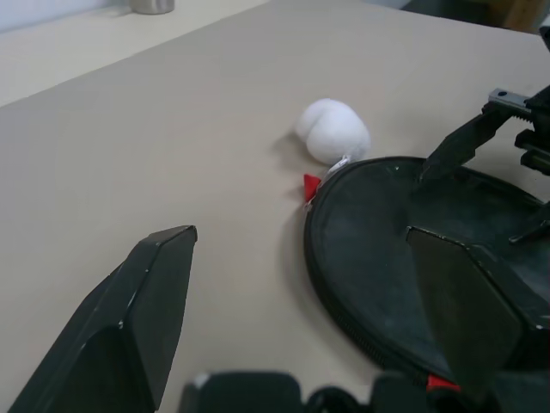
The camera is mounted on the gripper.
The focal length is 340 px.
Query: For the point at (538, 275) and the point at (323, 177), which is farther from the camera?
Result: the point at (323, 177)
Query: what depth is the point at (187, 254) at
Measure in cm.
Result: about 9.4 cm
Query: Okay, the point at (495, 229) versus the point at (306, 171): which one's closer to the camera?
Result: the point at (495, 229)
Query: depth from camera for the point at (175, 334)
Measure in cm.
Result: about 7.9 cm
